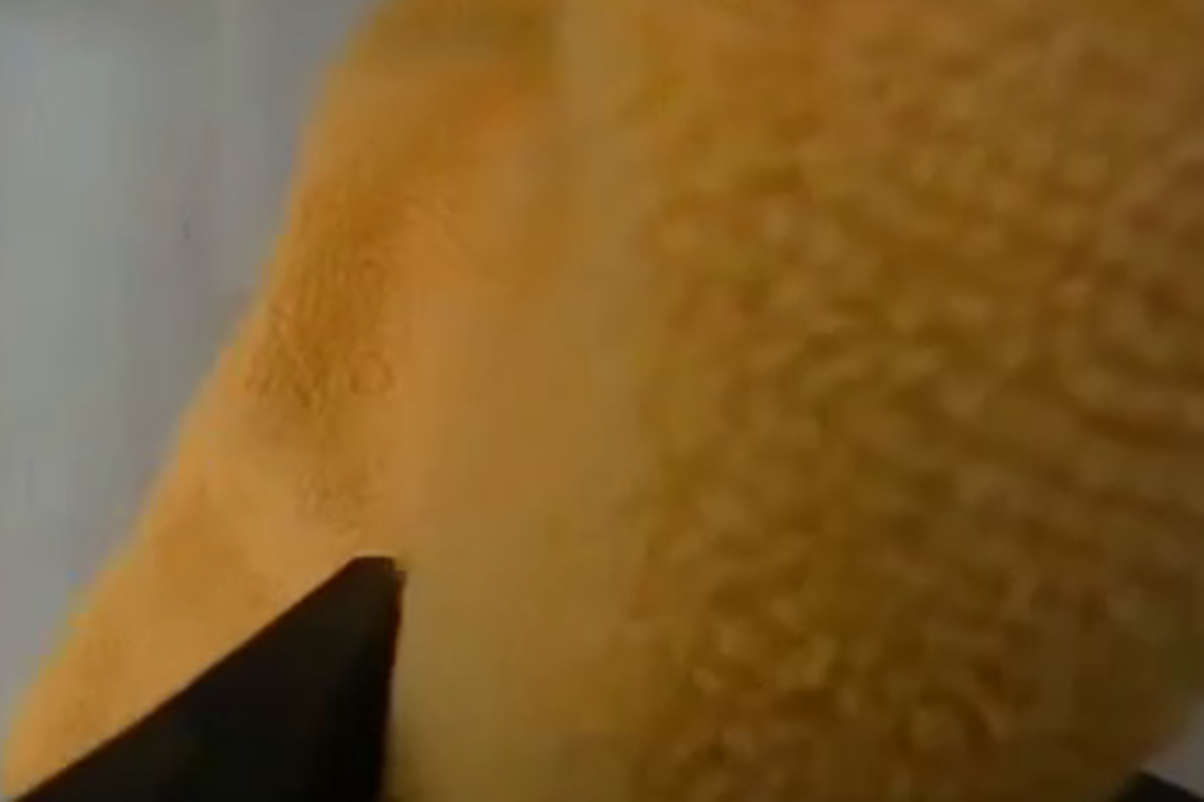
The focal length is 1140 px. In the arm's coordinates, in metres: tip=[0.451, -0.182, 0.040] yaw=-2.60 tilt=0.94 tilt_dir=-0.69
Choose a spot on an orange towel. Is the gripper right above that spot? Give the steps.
Orange towel: at (495, 593)
Going straight down, the gripper lands at: (662, 708)
Error right in the picture ≈ 0.008 m (measured in the arm's xy plane; from this camera angle, the point appears left of the landing spot)
Error up in the picture ≈ -0.010 m (measured in the arm's xy plane; from this camera angle, the point appears above the landing spot)
Picture right, in the arm's axes = (cos(yaw), sin(yaw)) = (cos(-2.60), sin(-2.60)) = (-0.857, -0.516)
Picture up, in the arm's axes = (-sin(yaw), cos(yaw)) = (0.516, -0.857)
Move = error right * picture right + error up * picture up = 0.008 * (-0.857, -0.516) + (-0.010) * (0.516, -0.857) = (-0.012, 0.004) m
New position = tip + move = (0.451, -0.182) + (-0.012, 0.004) = (0.439, -0.178) m
Length of the move = sqrt((-0.012)^2 + 0.004^2) = 0.013 m
Lined up (within 0.02 m)? 0.013 < 0.02, so yes
